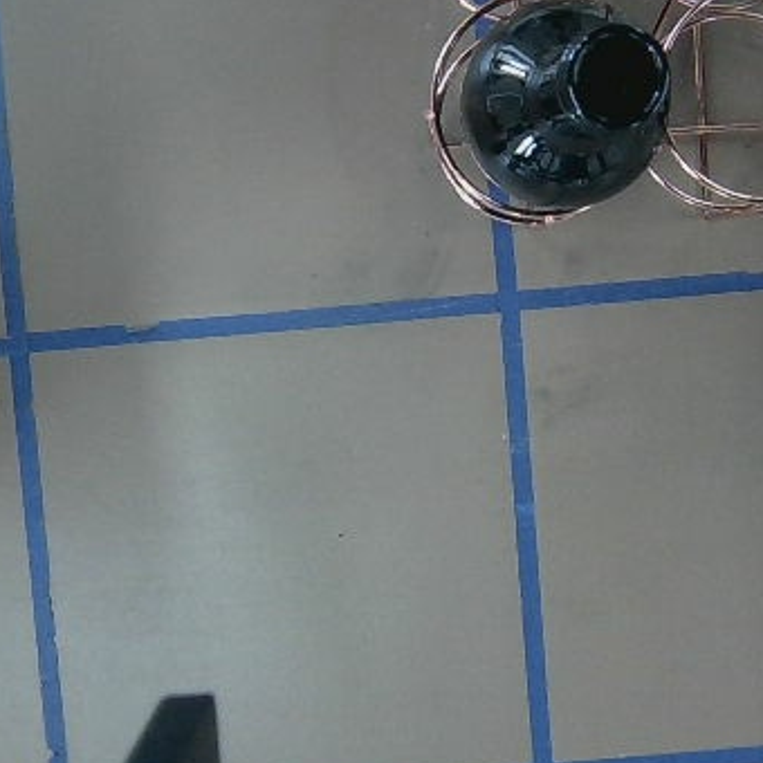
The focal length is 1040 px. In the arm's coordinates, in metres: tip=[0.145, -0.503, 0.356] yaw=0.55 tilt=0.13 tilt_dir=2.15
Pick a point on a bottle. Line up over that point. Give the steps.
Bottle: pixel (568, 81)
Going straight down, the gripper lands at: (482, 455)
Offset right in the image: about 0.019 m
Offset up in the image: about 0.121 m
Image right, in the arm's axes = (cos(yaw), sin(yaw)) = (cos(0.55), sin(0.55)) = (0.853, 0.523)
Image up, in the arm's axes = (-sin(yaw), cos(yaw)) = (-0.523, 0.853)
Move = offset right * image right + offset up * image up = 0.019 * (0.853, 0.523) + 0.121 * (-0.523, 0.853) = (-0.047, 0.113) m
New position = tip + move = (0.145, -0.503) + (-0.047, 0.113) = (0.098, -0.390) m
Length of the move = sqrt((-0.047)^2 + 0.113^2) = 0.122 m
Lined up to begin with (within 0.02 m)? 0.122 >= 0.02, so no
